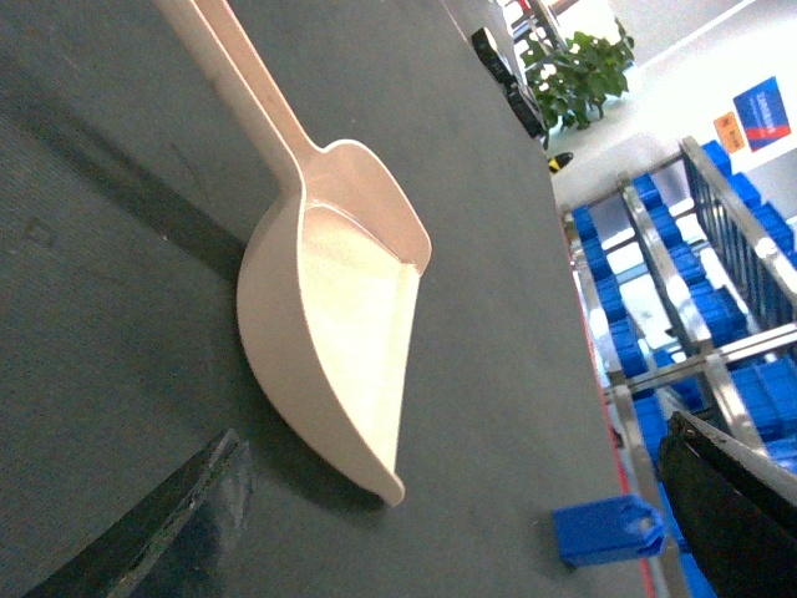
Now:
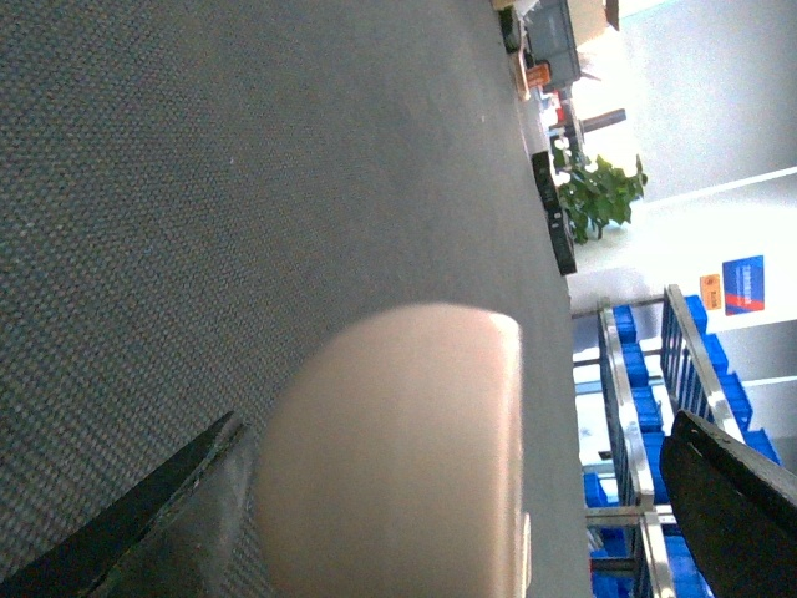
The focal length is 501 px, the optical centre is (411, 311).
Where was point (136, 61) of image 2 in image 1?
out of view
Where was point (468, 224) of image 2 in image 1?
[371, 68]
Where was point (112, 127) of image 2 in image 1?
out of view
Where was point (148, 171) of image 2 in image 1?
out of view
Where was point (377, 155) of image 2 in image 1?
[256, 6]
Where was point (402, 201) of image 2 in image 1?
[288, 38]
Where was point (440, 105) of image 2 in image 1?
out of view
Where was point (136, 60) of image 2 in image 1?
out of view
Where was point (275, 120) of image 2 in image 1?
out of view
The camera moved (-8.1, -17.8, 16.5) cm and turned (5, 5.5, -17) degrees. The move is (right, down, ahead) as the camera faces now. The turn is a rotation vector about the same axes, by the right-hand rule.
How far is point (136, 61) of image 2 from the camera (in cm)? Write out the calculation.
Same point in image 1: out of view, so can't triangulate
Estimated depth ≈ 13.3 cm
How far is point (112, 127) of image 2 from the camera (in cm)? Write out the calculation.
Same point in image 1: out of view, so can't triangulate
Estimated depth ≈ 12.3 cm
